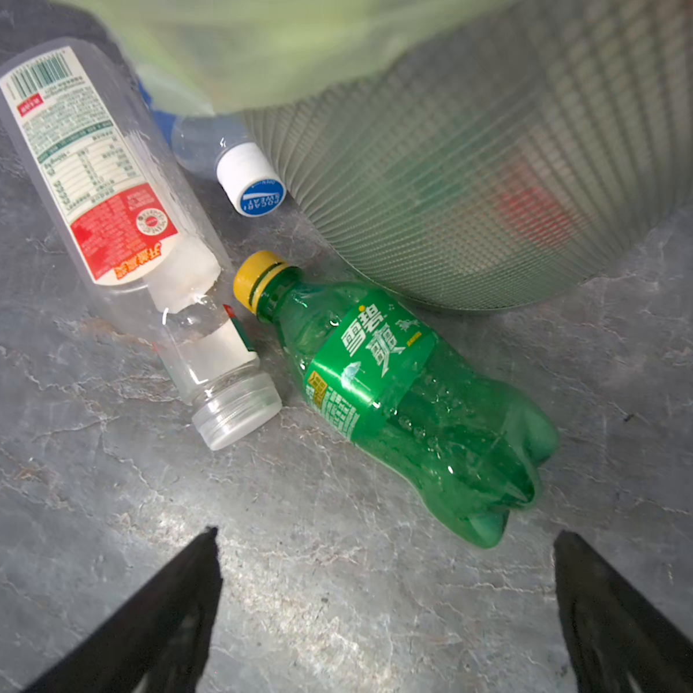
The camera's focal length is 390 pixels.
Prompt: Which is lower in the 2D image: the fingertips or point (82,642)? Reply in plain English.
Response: In the 2D image, point (82,642) appears lower than the fingertips.

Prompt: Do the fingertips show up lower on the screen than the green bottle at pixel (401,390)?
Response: Yes.

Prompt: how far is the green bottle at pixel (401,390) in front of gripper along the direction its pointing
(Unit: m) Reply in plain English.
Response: The approach depth from the fingertips to the green bottle at pixel (401,390) is about 0.068 m.

